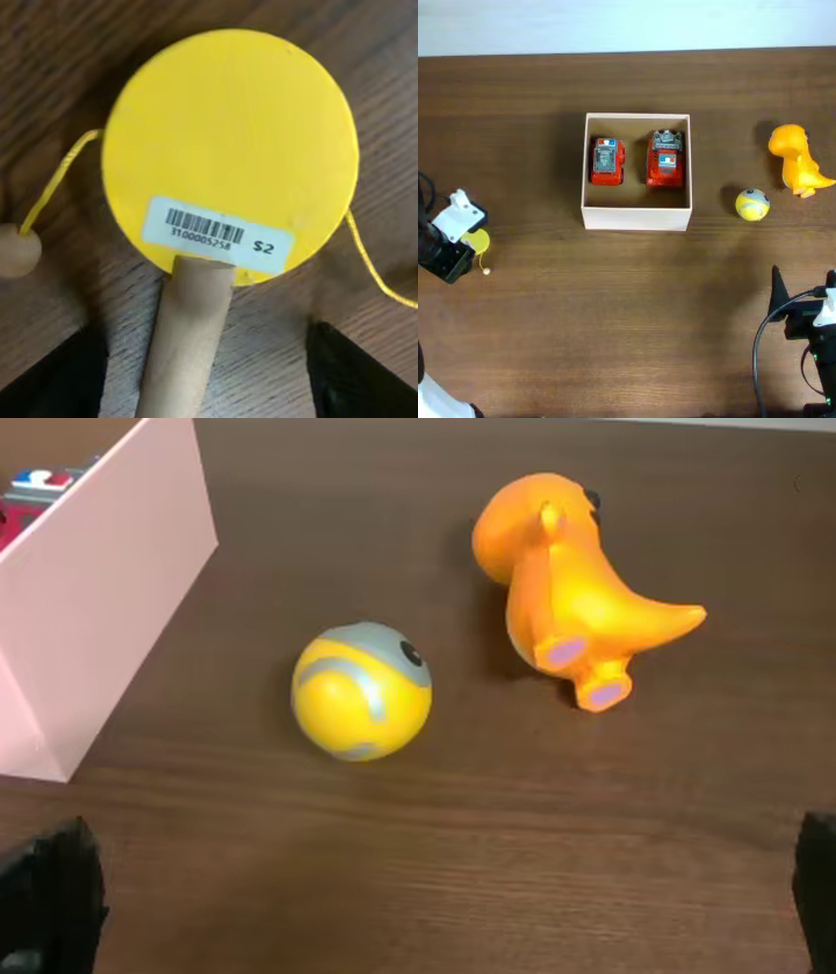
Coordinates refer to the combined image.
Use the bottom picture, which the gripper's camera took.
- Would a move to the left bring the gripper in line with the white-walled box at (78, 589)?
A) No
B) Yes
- B)
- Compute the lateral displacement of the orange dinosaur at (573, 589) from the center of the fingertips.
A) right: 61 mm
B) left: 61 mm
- A)
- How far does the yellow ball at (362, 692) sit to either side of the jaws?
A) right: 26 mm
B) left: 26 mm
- B)
